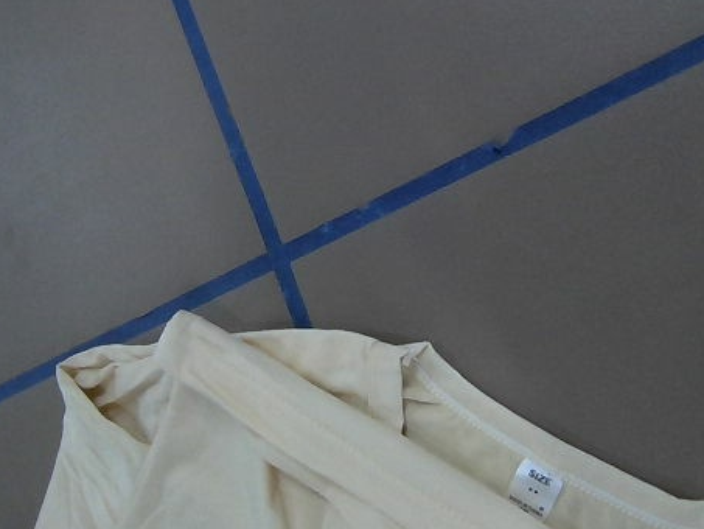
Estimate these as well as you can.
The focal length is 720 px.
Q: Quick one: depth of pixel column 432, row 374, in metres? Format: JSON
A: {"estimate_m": 0.337}
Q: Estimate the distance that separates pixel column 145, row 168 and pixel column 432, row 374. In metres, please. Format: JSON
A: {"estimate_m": 0.201}
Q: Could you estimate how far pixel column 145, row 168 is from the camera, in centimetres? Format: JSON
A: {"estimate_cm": 41.3}
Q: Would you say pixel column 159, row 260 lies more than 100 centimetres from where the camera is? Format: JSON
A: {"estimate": false}
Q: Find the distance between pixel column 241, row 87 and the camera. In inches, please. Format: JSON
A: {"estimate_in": 15.0}
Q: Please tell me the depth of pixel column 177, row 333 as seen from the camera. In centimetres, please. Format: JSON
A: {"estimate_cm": 36.8}
